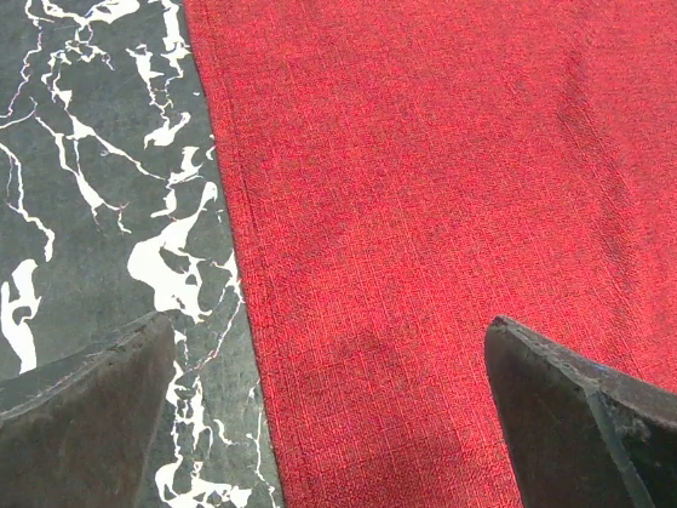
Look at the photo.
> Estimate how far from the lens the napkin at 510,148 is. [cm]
23.6
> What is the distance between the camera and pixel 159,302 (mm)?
192
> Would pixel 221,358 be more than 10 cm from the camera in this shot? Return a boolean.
true
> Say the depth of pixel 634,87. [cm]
25.9
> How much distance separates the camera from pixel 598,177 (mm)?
234
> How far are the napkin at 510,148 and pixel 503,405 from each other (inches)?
5.4
